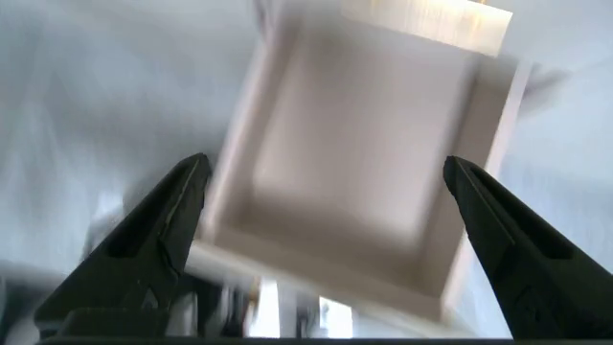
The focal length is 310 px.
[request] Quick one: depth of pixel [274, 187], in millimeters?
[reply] ~569 mm
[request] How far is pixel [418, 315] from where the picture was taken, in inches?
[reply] ~16.3 in
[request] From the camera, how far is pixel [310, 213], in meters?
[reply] ~0.564 m
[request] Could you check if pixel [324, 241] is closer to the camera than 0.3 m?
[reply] No
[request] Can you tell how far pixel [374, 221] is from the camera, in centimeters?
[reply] ~55.6 cm
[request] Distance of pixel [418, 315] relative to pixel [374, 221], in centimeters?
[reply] ~17.6 cm
